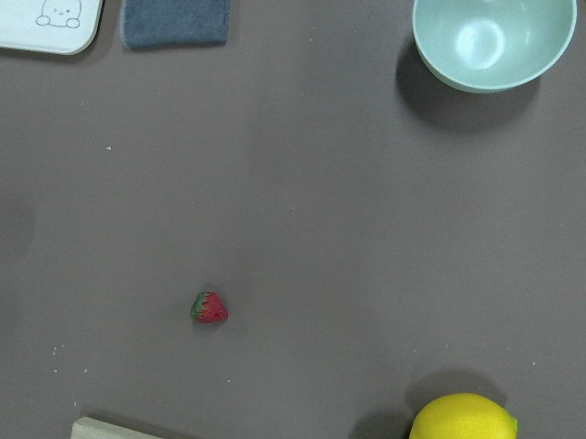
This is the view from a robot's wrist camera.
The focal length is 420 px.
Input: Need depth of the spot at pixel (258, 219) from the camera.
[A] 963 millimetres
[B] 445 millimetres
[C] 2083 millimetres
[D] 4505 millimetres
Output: [B]
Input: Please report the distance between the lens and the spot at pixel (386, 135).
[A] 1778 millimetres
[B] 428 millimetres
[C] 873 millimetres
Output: [B]
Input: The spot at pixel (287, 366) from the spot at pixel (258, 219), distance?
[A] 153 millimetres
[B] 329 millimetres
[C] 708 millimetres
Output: [A]
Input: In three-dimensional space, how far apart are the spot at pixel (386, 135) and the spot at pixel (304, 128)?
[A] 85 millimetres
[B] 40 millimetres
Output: [A]
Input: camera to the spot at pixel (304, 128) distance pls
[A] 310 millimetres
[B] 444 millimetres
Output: [B]
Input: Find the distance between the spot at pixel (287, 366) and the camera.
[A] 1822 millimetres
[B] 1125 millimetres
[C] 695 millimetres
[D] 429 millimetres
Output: [D]
